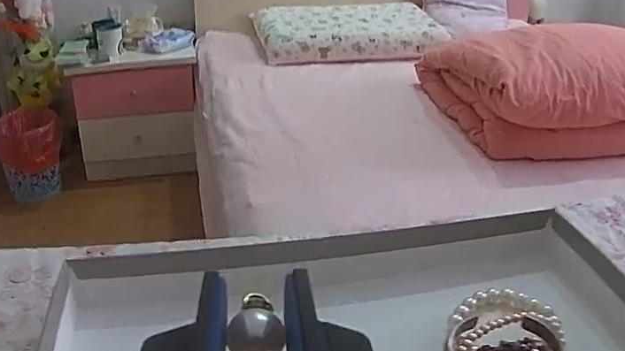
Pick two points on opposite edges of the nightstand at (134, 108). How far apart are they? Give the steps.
True size ≈ 46.7 cm
Edge pixels: (129, 51), (141, 175)
Size in pixels = sqrt((141 - 129)^2 + (175 - 51)^2) = 125 px
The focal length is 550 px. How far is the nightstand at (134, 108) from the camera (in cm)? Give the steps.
Depth = focal length * true size / size in pixels = 550 * 46.7 / 125 = 205.5 cm
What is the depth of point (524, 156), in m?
1.134
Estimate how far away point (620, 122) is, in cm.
108.4
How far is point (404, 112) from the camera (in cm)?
140.6
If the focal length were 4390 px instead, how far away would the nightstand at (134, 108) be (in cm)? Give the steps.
Depth = focal length * true size / size in pixels = 4390 * 46.7 / 125 = 1640.1 cm
